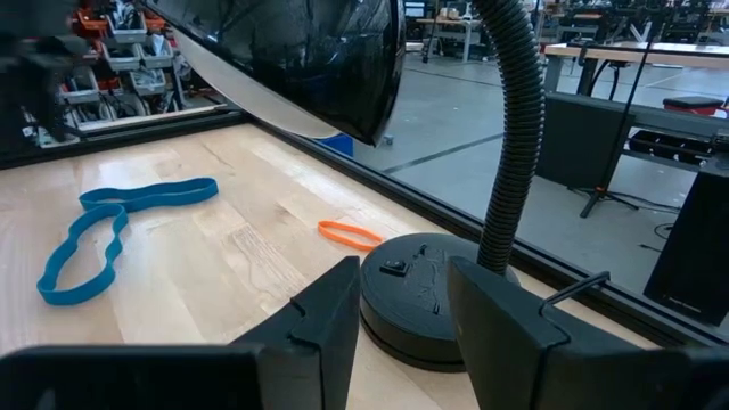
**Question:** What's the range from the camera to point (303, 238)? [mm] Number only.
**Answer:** 379

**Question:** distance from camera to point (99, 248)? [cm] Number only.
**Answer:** 36.0

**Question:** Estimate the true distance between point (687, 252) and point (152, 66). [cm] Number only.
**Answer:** 256.1

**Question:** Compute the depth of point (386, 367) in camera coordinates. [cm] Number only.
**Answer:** 24.7

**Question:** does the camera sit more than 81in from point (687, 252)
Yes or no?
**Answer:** no

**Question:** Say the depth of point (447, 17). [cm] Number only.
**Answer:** 614.6

